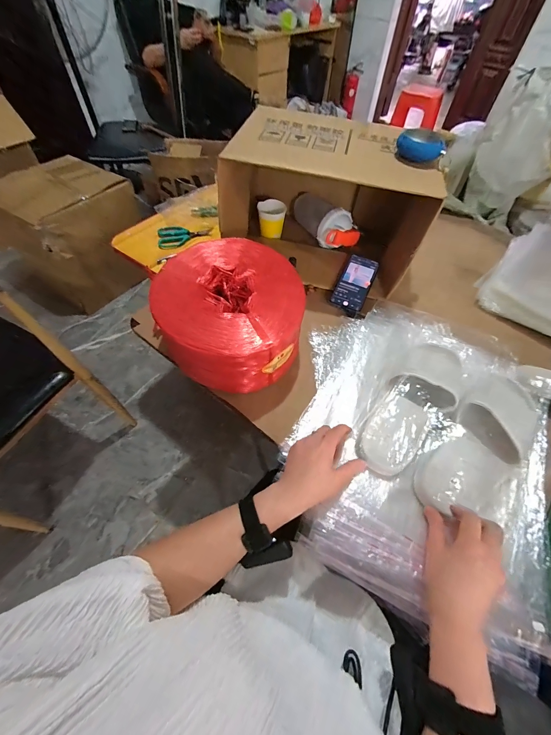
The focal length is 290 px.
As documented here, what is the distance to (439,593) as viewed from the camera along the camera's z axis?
35.1 cm

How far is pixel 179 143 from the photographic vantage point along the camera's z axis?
1532mm

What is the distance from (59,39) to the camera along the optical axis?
1736 mm

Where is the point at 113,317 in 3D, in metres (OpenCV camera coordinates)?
(-0.883, -0.272, 1.599)

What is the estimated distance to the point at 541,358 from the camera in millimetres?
659

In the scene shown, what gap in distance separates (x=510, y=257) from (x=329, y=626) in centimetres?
95.1

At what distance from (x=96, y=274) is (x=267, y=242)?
3.857 feet

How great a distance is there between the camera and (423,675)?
333mm

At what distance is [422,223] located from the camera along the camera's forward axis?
0.567 metres

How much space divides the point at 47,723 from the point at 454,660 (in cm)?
37.0

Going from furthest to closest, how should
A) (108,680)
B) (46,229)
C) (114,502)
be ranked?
1. (46,229)
2. (114,502)
3. (108,680)

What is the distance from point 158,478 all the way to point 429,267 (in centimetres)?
112.9

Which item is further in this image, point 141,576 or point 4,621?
point 141,576

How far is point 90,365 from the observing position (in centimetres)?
128.5

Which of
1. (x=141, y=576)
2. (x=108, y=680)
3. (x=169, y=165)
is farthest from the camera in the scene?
(x=169, y=165)

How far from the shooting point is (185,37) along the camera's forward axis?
1.848 meters

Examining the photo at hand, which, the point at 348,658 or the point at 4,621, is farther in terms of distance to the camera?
the point at 348,658

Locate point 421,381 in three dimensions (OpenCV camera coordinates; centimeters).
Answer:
(23.5, 2.3, 47.2)

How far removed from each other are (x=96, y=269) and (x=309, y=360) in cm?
140.0

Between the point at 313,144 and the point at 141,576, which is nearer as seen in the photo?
the point at 141,576

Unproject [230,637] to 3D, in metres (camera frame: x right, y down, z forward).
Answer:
(-0.041, 0.248, 0.270)

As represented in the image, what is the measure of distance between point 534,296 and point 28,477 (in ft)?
5.355

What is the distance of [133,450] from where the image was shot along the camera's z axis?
1131mm
